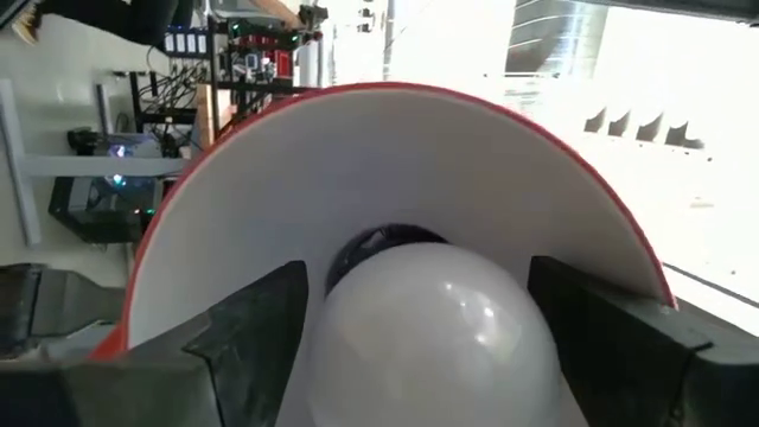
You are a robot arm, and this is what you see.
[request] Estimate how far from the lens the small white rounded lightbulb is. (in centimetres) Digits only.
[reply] 7.6
